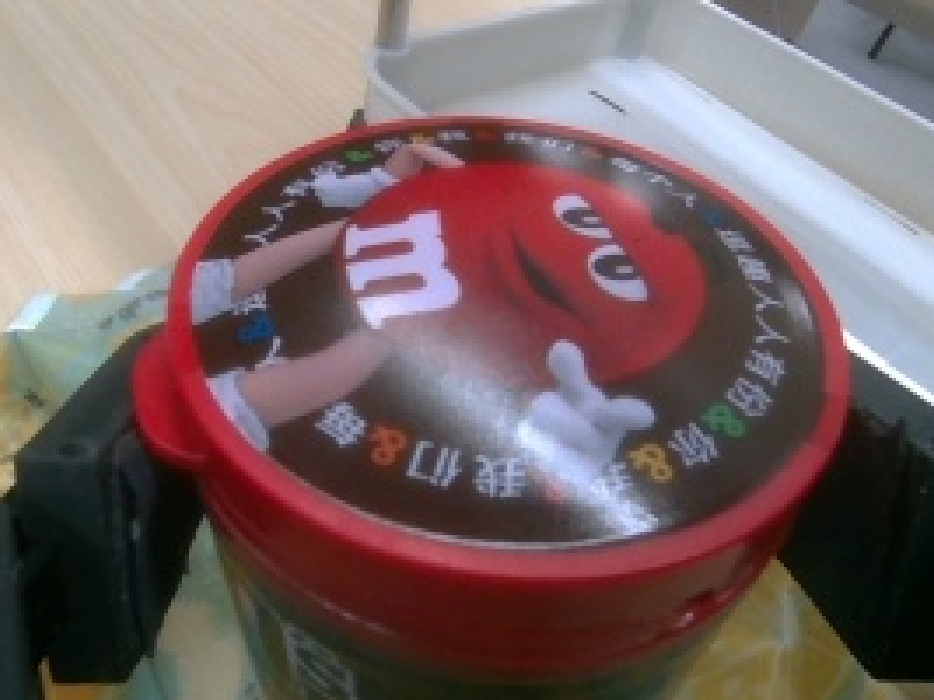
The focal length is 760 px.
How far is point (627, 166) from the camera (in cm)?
9.6
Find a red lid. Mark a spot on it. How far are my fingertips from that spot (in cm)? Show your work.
Where the fingertips would meet: at (460, 366), depth ≈ 11.2 cm
Red lid: at (491, 379), depth ≈ 7.0 cm
Ahead = object depth - fingertip depth = 7.0 - 11.2 = -4.2 cm
Right of the fingertips ≈ -0.1 cm
Down from the fingertips ≈ -0.2 cm
Straight-line distance = √(ahead² + right² + down²) = √((-4.2)² + (-0.1)² + (-0.2)²) = 4.2 cm
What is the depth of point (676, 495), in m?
0.062
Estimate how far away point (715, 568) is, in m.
0.061
